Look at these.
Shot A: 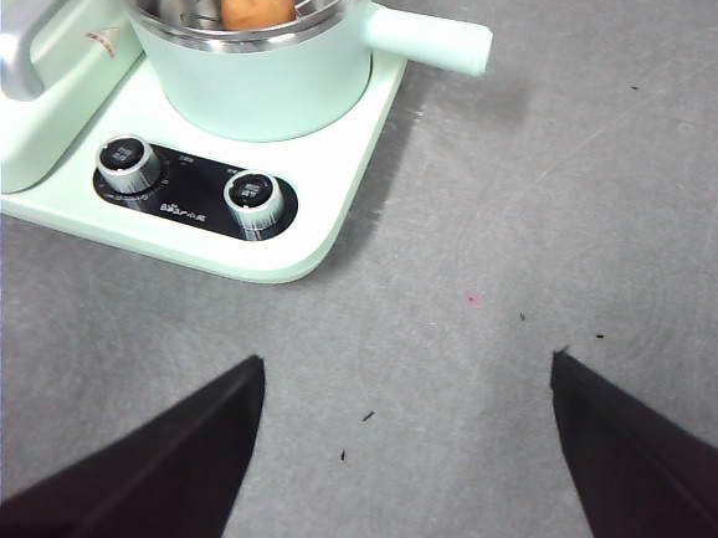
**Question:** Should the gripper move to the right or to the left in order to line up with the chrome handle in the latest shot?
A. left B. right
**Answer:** A

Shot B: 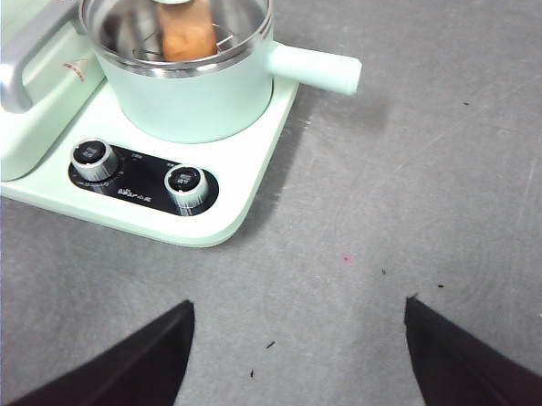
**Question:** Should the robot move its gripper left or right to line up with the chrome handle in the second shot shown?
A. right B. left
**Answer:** B

